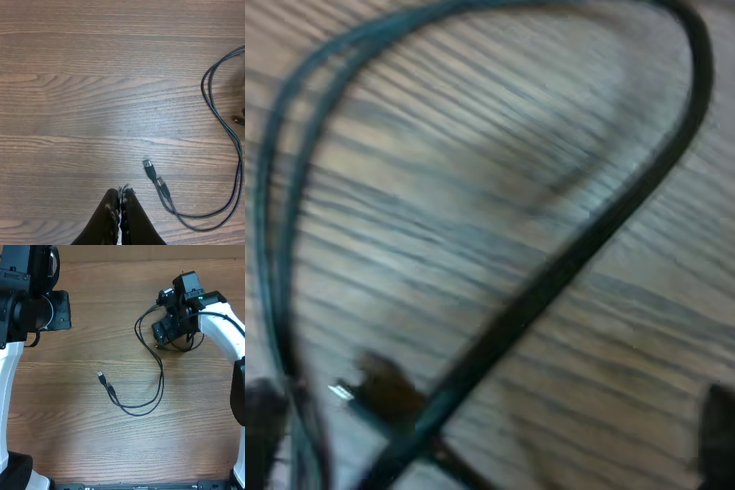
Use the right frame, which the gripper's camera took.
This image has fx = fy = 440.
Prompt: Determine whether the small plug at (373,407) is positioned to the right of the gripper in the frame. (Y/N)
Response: N.

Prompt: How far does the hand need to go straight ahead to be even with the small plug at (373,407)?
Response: Approximately 1.5 in.

